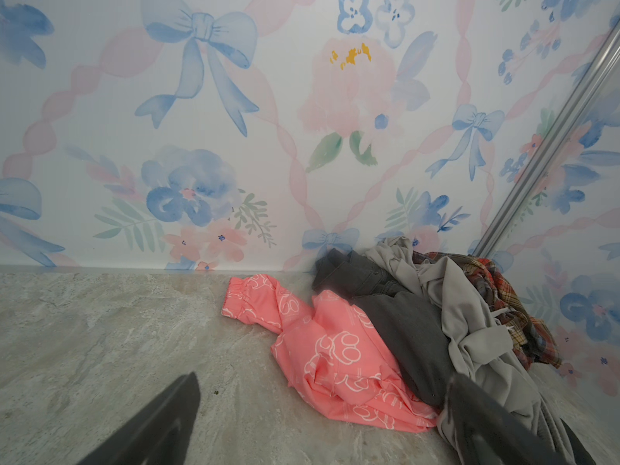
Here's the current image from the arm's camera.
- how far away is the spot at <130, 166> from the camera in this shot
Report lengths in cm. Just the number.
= 42.4
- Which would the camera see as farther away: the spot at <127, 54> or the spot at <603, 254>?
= spot at <603, 254>
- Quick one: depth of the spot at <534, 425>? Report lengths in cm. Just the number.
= 32.4
